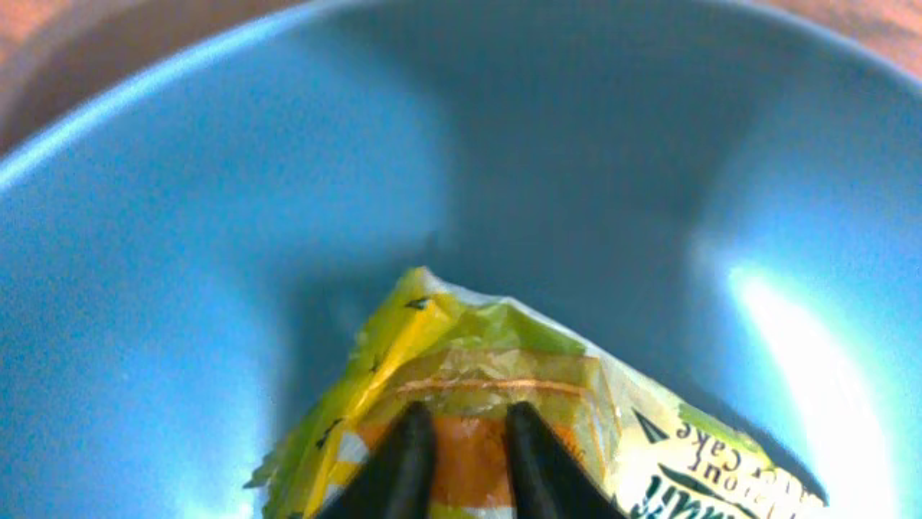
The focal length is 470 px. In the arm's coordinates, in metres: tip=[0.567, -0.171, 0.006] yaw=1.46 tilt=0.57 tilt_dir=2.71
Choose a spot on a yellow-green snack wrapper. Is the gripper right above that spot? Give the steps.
Yellow-green snack wrapper: pixel (458, 351)
Where the gripper would land: (460, 426)
Error right in the picture ≈ -0.003 m
Error up in the picture ≈ 0.017 m
Picture right, in the arm's axes = (cos(yaw), sin(yaw)) = (cos(1.46), sin(1.46)) = (0.111, 0.994)
Picture up, in the arm's axes = (-sin(yaw), cos(yaw)) = (-0.994, 0.111)
Move = error right × picture right + error up × picture up = -0.003 × (0.111, 0.994) + 0.017 × (-0.994, 0.111) = (-0.017, -0.001) m
Target = tip + move = (0.567, -0.171) + (-0.017, -0.001) = (0.550, -0.172) m
Length of the move = √((-0.017)² + (-0.001)²) = 0.017 m
Lined up (within 0.02 m)? 0.017 < 0.02, so yes
